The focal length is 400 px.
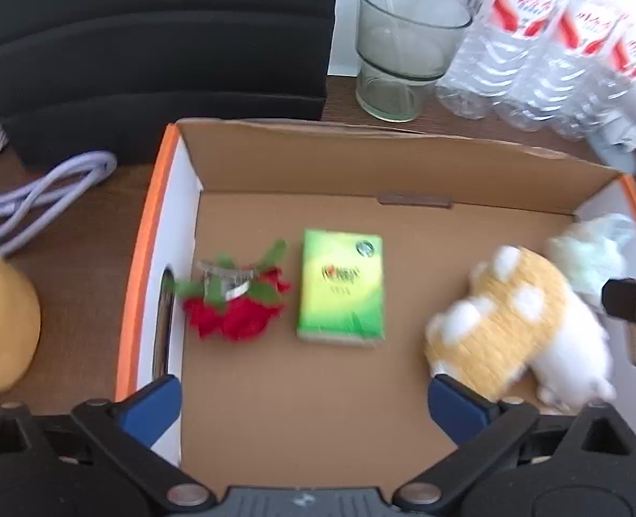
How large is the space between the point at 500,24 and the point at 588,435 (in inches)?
11.16

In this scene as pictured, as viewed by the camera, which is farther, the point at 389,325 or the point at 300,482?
the point at 389,325

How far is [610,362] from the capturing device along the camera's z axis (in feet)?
0.793

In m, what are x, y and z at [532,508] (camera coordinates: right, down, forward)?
(0.035, 0.040, 0.048)

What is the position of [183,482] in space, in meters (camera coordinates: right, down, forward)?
(-0.024, 0.039, 0.060)

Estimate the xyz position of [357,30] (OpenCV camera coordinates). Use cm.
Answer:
(3.1, -17.6, 27.0)

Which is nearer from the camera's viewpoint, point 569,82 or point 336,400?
point 336,400

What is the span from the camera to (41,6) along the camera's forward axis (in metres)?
0.155

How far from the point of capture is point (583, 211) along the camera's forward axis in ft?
0.938

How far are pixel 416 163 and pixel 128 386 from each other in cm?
21.0

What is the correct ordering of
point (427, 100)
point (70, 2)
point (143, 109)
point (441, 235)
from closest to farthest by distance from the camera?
point (70, 2)
point (143, 109)
point (441, 235)
point (427, 100)

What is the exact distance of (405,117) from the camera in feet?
1.052

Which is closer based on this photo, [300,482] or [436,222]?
[300,482]

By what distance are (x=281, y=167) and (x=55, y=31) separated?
177mm

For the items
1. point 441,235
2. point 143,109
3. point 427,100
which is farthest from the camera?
point 427,100

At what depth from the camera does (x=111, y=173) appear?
11.00 inches

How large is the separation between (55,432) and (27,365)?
0.193 metres

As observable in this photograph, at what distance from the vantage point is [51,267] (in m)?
0.242

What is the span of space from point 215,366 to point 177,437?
4.9 centimetres

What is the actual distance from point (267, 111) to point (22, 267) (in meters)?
0.215

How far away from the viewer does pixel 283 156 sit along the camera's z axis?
242 millimetres

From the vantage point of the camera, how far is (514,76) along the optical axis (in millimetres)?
286

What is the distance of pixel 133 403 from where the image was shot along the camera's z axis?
0.100 m
